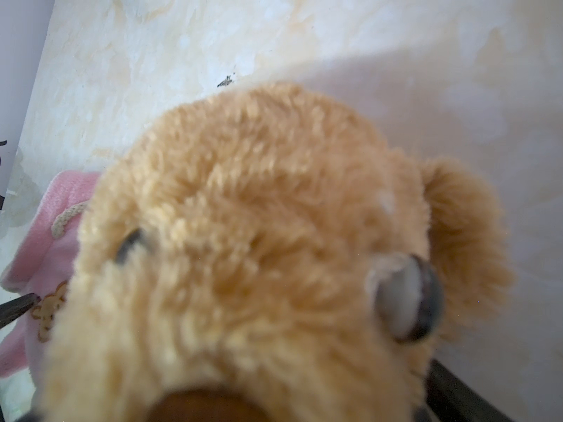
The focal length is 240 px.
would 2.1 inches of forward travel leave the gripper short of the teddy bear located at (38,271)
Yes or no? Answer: Yes
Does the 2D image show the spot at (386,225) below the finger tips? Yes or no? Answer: No.
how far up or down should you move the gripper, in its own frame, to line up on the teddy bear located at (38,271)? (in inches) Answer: You'd move 1.4 inches down.
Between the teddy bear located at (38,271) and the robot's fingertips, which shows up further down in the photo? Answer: The robot's fingertips are further down in the photo.
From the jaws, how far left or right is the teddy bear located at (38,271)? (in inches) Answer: Around 6.4 inches left.
